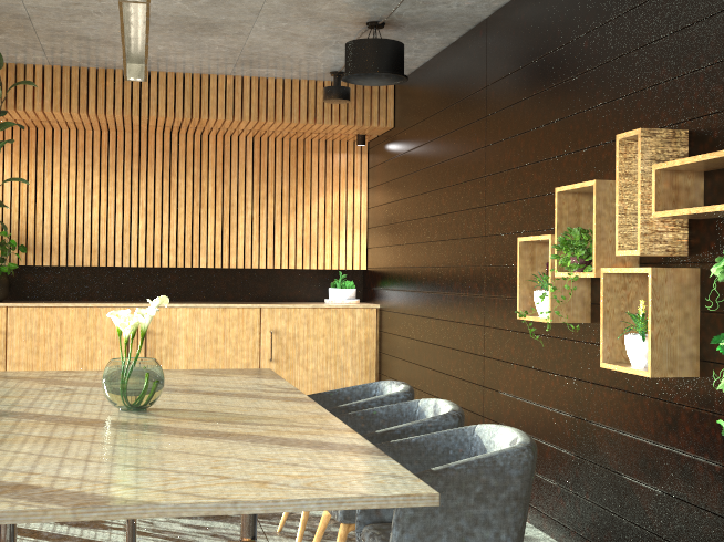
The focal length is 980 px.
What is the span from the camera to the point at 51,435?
3937mm

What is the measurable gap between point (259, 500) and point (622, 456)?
2.82 m

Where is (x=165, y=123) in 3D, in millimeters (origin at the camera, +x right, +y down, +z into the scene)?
(-2001, -1506, 9971)

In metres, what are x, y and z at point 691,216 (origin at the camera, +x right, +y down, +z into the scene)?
(1.42, -0.24, 4.22)

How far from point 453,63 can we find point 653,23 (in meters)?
3.22

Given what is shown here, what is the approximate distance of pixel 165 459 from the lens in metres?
3.46

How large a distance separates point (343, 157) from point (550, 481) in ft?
18.4

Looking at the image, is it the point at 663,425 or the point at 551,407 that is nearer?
the point at 663,425

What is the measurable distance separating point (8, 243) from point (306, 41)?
3.93 meters

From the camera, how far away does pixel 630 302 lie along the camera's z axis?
4.87 m

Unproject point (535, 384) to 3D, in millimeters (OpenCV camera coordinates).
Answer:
(1102, 721, 6258)

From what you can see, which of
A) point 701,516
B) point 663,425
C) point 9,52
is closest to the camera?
point 701,516

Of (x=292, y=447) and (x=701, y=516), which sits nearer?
(x=292, y=447)

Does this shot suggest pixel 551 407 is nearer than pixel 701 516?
No

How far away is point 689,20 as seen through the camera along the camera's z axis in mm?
4532

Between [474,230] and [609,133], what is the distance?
2.22 m

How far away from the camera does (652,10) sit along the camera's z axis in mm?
4857

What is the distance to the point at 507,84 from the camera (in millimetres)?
6778

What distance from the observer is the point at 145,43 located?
5553mm

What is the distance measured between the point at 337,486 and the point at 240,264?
7.66 m

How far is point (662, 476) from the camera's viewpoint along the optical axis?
4735 mm

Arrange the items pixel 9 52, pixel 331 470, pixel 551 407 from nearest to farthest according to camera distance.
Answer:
1. pixel 331 470
2. pixel 551 407
3. pixel 9 52

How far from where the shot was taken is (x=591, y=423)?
548cm
